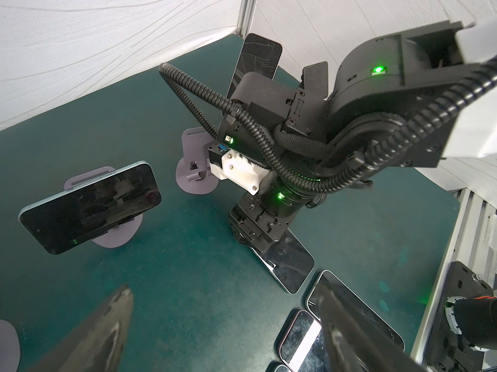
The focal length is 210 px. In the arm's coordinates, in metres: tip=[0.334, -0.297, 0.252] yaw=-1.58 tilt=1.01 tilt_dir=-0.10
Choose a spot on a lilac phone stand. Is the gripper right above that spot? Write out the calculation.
Lilac phone stand: pixel (120, 234)
Going straight down, the gripper lands at: (196, 307)
Offset right in the picture ~ -0.125 m
Offset up in the picture ~ 0.094 m
Picture right, in the arm's axes = (cos(yaw), sin(yaw)) = (cos(-1.58), sin(-1.58)) = (-0.009, -1.000)
Picture up, in the arm's axes = (-sin(yaw), cos(yaw)) = (1.000, -0.009)
Move = offset right * picture right + offset up * picture up = -0.125 * (-0.009, -1.000) + 0.094 * (1.000, -0.009) = (0.095, 0.124) m
Target = tip + move = (0.334, -0.297) + (0.095, 0.124) = (0.429, -0.173) m
Distance to move = sqrt(0.095**2 + 0.124**2) = 0.156 m
Lined up (within 0.02 m)? 0.156 >= 0.02, so no
